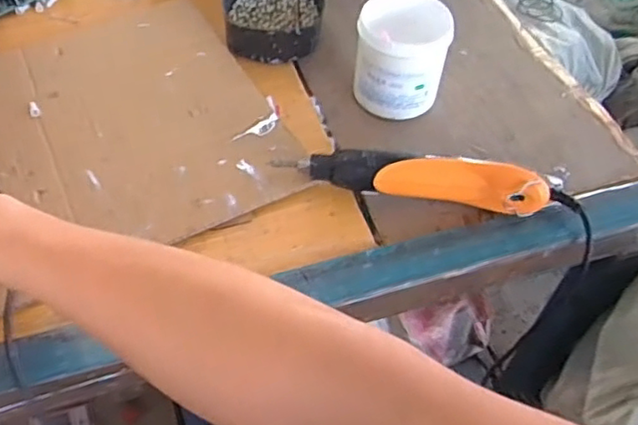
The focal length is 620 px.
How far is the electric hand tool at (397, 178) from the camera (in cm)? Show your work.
Opposite edges: (271, 161), (550, 204)
Real span across the view ≈ 27.0 cm
Apparent span = √((550 − 271)² + (204 − 161)²) = 282 px
Depth = focal length × real span ÷ apparent span = 620 × 27.0 ÷ 282 = 59.4 cm
